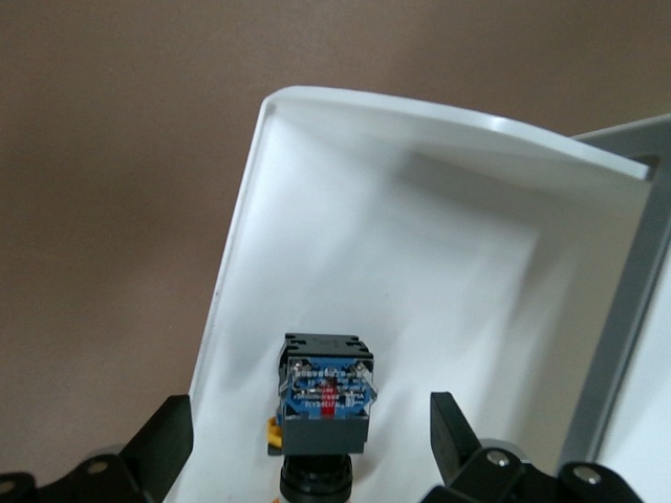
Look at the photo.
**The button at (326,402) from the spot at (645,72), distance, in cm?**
49.1 centimeters.

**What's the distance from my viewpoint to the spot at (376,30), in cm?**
37.3 centimeters.

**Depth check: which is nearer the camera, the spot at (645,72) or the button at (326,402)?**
The button at (326,402).

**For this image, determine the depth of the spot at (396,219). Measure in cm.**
18.3 centimeters.

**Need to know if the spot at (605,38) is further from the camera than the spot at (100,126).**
Yep.

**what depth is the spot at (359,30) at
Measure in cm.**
37.1 centimeters.

